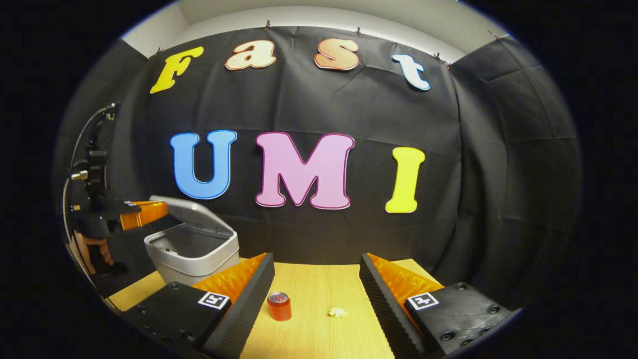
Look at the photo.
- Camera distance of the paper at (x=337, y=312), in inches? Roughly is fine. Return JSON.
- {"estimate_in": 18}
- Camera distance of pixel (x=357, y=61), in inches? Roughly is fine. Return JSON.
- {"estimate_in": 31}
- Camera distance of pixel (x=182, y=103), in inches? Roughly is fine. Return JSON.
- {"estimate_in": 23}
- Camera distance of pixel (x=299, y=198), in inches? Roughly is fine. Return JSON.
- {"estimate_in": 30}
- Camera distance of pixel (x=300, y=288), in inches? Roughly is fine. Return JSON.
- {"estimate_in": 24}
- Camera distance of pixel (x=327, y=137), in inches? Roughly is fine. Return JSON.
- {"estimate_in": 29}
